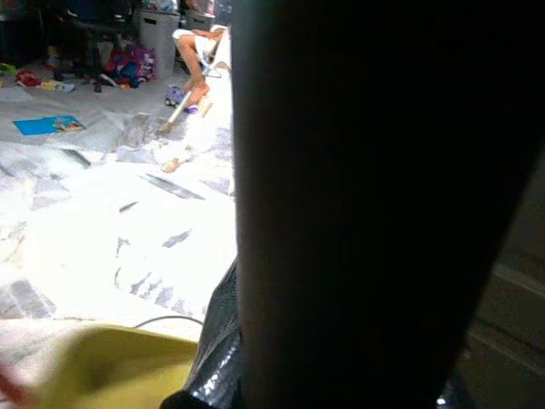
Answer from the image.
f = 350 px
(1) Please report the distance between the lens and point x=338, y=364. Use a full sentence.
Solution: The distance between the lens and point x=338, y=364 is 6.6 cm.
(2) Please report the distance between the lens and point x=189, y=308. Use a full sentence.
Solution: The distance between the lens and point x=189, y=308 is 101.4 cm.
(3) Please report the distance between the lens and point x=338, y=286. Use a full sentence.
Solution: The distance between the lens and point x=338, y=286 is 6.1 cm.
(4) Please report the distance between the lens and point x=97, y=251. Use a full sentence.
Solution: The distance between the lens and point x=97, y=251 is 114.3 cm.
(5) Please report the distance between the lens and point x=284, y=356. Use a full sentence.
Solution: The distance between the lens and point x=284, y=356 is 6.7 cm.
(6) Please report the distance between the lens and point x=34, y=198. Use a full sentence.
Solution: The distance between the lens and point x=34, y=198 is 131.4 cm.
